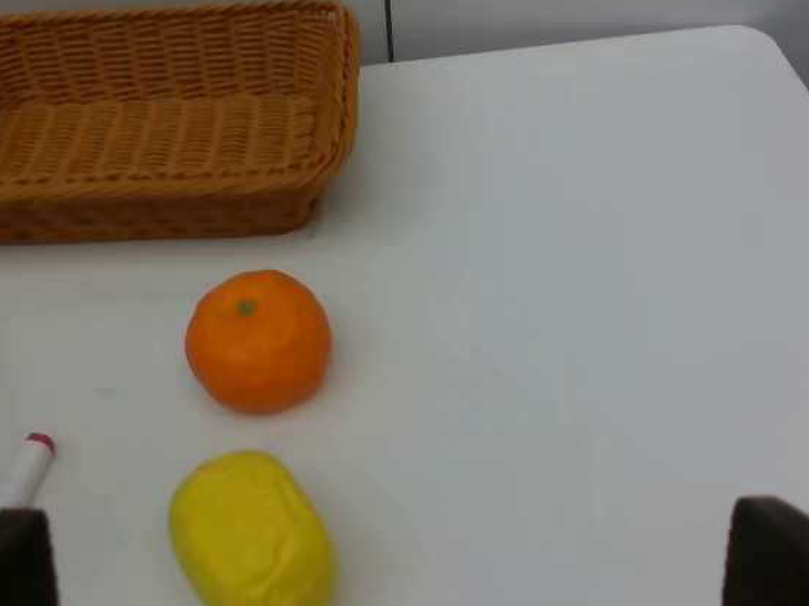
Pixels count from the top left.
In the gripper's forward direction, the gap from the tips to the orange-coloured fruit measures 28.1 cm.
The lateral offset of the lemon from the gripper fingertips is 4.5 cm left.
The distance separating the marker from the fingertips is 35.0 cm.
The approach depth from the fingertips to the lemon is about 18.7 cm.
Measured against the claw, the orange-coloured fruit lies left.
